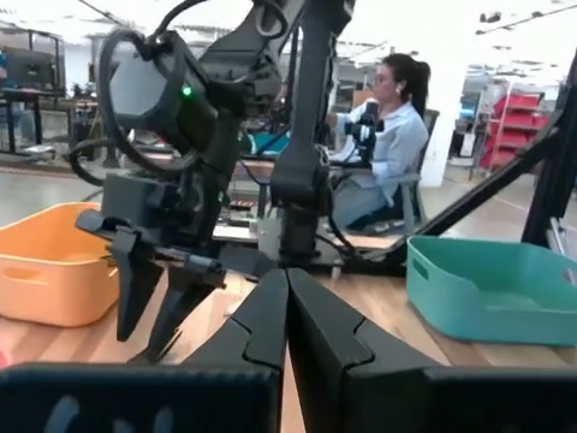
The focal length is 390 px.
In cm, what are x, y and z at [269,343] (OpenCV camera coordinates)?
(-0.3, 2.1, 6.4)

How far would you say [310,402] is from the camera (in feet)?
0.255

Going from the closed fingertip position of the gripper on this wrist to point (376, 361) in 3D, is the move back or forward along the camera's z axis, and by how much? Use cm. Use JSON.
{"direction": "back", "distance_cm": 5.0}

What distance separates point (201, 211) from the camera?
317 mm

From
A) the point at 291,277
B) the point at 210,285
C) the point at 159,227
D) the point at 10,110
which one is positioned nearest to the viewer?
the point at 291,277

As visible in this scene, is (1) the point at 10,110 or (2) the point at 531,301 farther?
(1) the point at 10,110

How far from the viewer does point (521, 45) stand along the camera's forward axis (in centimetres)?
498.3

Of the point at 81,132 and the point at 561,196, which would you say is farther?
the point at 81,132

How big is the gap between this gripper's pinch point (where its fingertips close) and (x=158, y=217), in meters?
0.204

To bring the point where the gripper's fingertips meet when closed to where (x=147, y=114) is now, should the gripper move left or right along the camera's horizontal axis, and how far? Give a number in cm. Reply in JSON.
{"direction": "left", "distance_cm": 9.7}

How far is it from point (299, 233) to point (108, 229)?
1.044 ft

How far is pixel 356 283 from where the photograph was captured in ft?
1.876

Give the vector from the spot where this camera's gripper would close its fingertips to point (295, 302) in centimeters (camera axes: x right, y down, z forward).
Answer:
(0.1, -0.1, -2.5)

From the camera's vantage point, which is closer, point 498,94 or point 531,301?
point 531,301

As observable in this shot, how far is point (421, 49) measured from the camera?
4710mm

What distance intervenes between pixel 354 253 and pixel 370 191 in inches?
46.12

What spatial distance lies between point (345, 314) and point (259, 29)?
0.365 meters

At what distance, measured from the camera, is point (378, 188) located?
1.726m

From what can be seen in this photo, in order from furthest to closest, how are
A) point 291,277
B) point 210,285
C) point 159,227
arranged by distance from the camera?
point 210,285, point 159,227, point 291,277

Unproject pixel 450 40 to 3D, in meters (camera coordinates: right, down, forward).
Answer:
(1.869, -2.054, 4.705)

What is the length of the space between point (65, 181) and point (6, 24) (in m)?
2.276

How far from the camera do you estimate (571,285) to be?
50.4 cm

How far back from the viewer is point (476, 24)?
4.702 metres

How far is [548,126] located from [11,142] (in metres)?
5.835

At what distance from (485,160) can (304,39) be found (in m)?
5.510

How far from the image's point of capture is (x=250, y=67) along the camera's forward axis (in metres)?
0.344

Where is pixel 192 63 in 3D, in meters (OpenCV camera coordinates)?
(-0.074, -0.118, 0.295)
